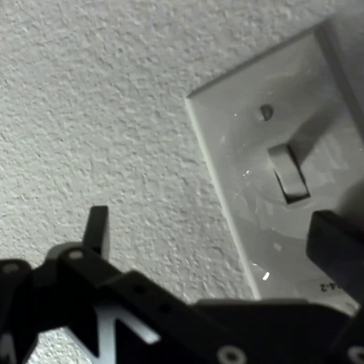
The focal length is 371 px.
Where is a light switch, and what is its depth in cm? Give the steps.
Pixel: (288, 172)
Edge pixels: (277, 145), (299, 200)
Size in the image = √((299 − 277)² + (200 − 145)²) = 59 px
Physical size ≈ 2.6 cm
Distance = focal length × physical size ÷ size in the image = 371 × 2.6 ÷ 59 = 16.3 cm
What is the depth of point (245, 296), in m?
0.176
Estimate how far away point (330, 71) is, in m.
0.160
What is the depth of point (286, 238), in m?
0.165
